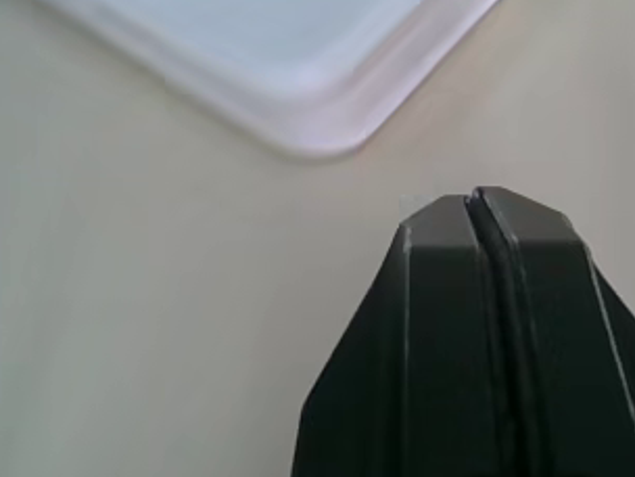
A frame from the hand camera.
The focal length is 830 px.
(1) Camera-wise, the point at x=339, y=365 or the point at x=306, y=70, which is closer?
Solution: the point at x=339, y=365
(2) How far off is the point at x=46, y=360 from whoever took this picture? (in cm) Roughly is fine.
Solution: 17 cm
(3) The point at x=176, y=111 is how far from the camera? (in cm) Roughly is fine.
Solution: 19 cm
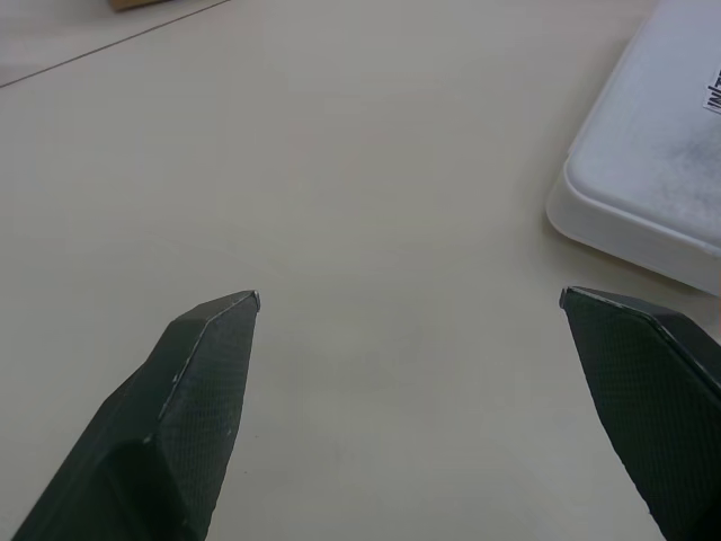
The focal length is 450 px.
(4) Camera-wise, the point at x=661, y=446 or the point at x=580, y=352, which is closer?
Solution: the point at x=661, y=446
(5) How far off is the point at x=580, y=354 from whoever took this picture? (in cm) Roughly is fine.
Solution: 9 cm
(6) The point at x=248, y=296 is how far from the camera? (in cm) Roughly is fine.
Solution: 10 cm
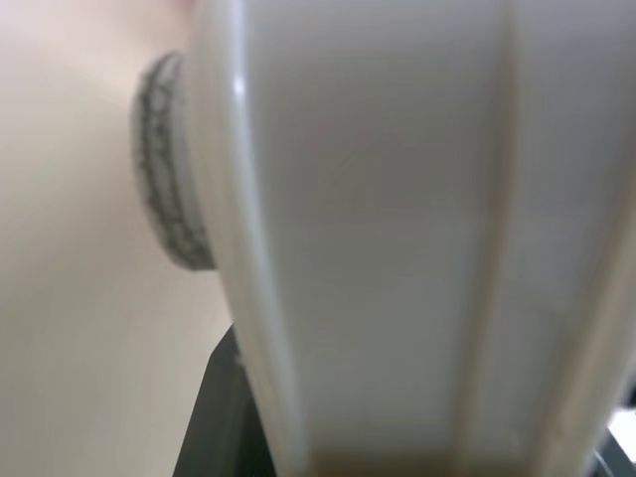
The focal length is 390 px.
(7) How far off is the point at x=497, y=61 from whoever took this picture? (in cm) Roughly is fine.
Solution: 5 cm
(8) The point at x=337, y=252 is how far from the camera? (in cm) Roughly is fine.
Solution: 5 cm
